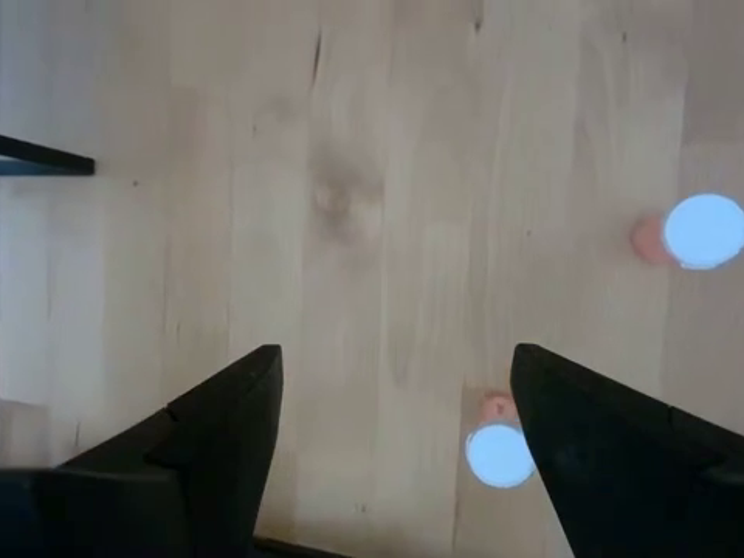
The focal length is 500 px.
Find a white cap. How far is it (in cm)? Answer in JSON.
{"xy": [707, 227], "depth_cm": 17.9}
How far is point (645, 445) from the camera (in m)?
0.063
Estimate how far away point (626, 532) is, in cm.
6.4
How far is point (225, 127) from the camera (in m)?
0.296
